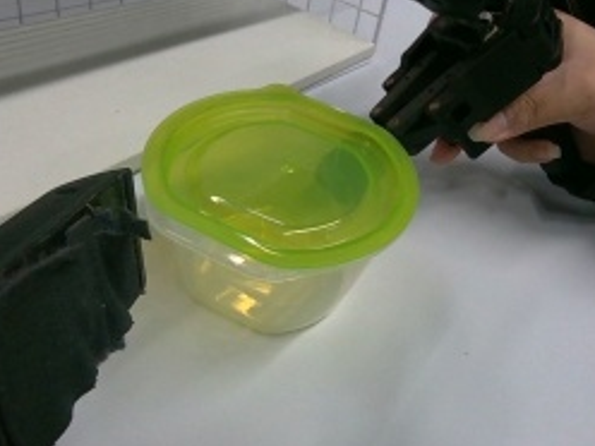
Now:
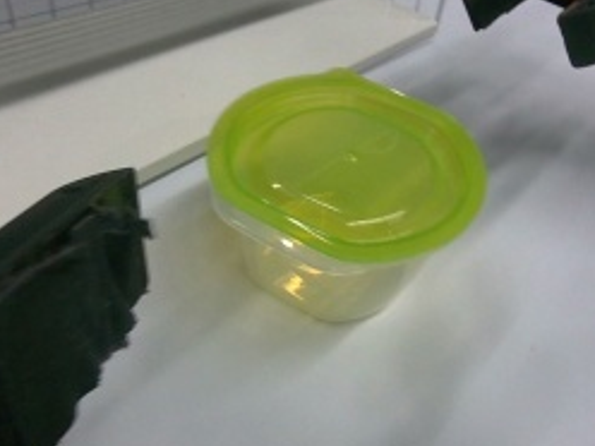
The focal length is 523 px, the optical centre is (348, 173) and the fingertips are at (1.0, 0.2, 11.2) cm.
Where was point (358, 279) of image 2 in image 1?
[297, 288]
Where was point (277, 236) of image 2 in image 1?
[215, 246]
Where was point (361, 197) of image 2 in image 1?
[297, 208]
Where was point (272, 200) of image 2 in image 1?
[210, 212]
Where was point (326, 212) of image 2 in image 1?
[265, 223]
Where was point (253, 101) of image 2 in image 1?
[190, 115]
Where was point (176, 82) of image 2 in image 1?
[110, 99]
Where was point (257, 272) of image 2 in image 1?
[194, 286]
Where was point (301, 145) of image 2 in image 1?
[238, 158]
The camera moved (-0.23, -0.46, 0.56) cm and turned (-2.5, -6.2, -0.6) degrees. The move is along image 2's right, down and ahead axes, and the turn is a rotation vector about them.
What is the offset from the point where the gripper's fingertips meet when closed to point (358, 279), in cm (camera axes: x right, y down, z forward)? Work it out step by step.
Match in image 1: (297, 288)
Lens distortion: small
Without the rotation = (297, 288) rotated by (2.5, 6.2, 0.6) degrees = (353, 264)
Shift in y = 264 - 279 = -15 px
Pixels from centre = 264 - 173 = 91 px
Depth = (focal length * move down - pixels from centre * move ahead) / shift = (523 * (-0.46) - 91 * 0.56) / (-15) = (-240.58 - 50.96) / (-15) = -291.54 / (-15) = 19.4 cm
Right of the camera = (x - centre x) * depth / focal length = (358 - 348) * 19.4 / 523 = 0.4 cm
Down from the camera = (y - centre y) * depth / focal length = (279 - 173) * 19.4 / 523 = 3.9 cm
From the fingertips = (right, down, depth) - fingertips = (0.4, 3.9, 19.4) - (1.0, 0.2, 11.2) = (-0.6, 3.7, 8.2) cm
Would the fingertips close on that exact spot? no
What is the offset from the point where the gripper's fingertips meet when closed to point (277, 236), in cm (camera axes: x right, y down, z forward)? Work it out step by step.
Match in image 1: (215, 246)
Lens distortion: small
Without the rotation = (215, 246) rotated by (2.5, 6.2, 0.6) degrees = (274, 220)
Shift in y = 220 - 236 = -16 px
Pixels from centre = 220 - 173 = 47 px
Depth = (focal length * move down - pixels from centre * move ahead) / shift = (523 * (-0.46) - 47 * 0.56) / (-16) = (-240.58 - 26.32) / (-16) = -266.9 / (-16) = 16.7 cm
Right of the camera = (x - centre x) * depth / focal length = (277 - 348) * 16.7 / 523 = -2.3 cm
Down from the camera = (y - centre y) * depth / focal length = (236 - 173) * 16.7 / 523 = 2.0 cm
From the fingertips = (right, down, depth) - fingertips = (-2.3, 2.0, 16.7) - (1.0, 0.2, 11.2) = (-3.3, 1.8, 5.5) cm
Would the fingertips close on that exact spot? no
